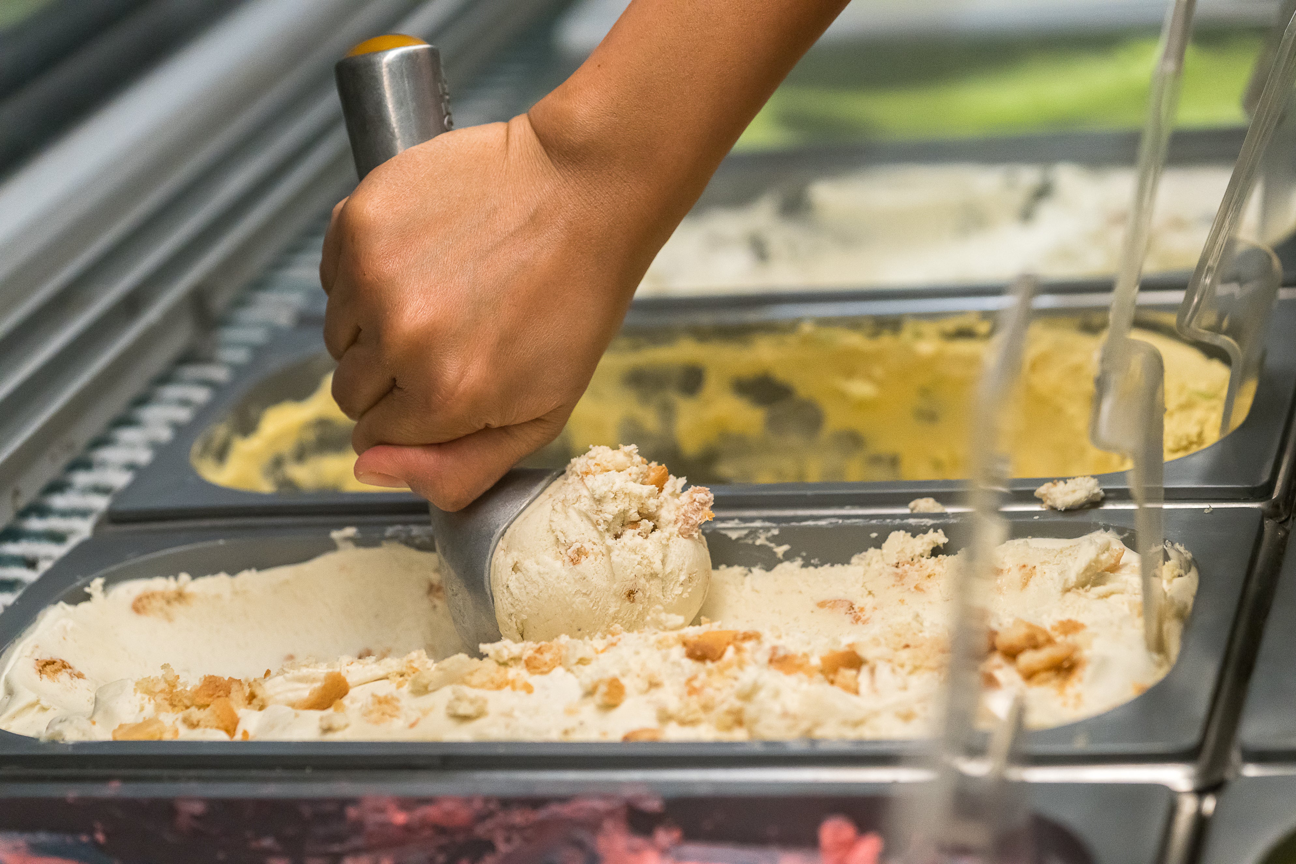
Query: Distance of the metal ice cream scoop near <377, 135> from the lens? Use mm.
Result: Looks like 422 millimeters.
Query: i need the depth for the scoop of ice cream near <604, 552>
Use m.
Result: I'd say 0.422 meters.
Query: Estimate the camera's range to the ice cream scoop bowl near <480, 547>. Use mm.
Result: 427 millimeters from the camera.
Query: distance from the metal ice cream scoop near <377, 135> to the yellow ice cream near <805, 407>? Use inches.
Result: Roughly 8.2 inches.
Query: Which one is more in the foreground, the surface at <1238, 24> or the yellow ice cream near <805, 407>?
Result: Pretty sure it's the yellow ice cream near <805, 407>.
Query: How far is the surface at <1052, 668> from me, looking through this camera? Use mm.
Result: 379 millimeters from the camera.
